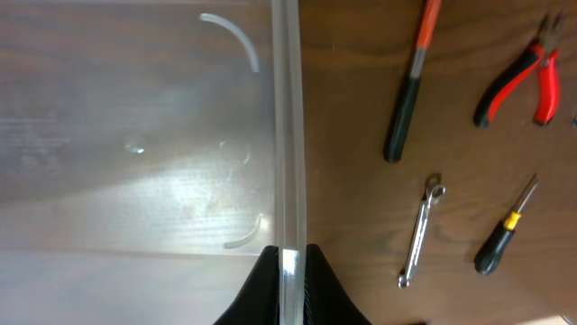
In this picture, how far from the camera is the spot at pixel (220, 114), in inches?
9.3
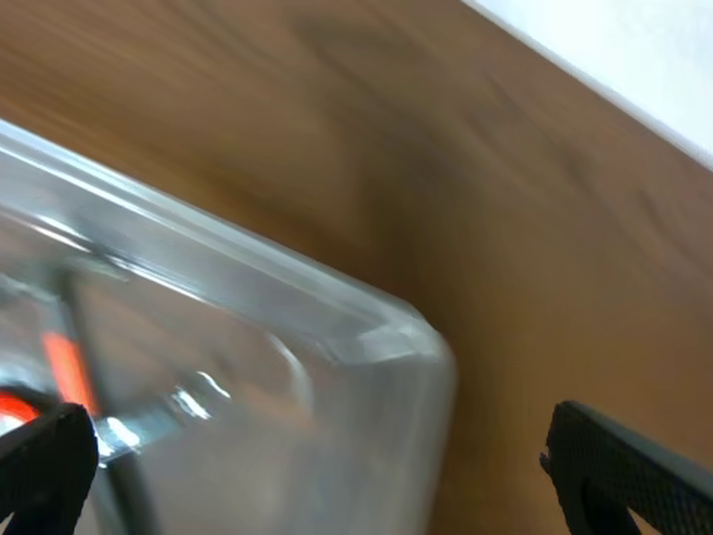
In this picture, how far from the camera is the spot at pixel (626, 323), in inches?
15.2
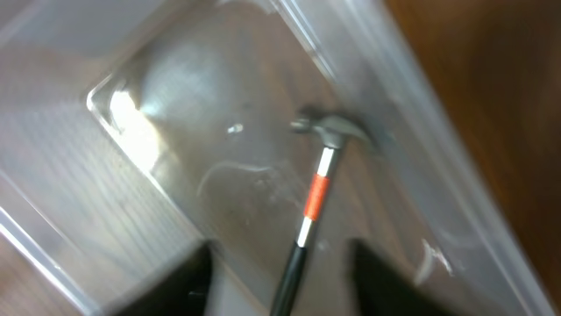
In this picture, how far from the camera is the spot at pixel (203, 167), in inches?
8.9
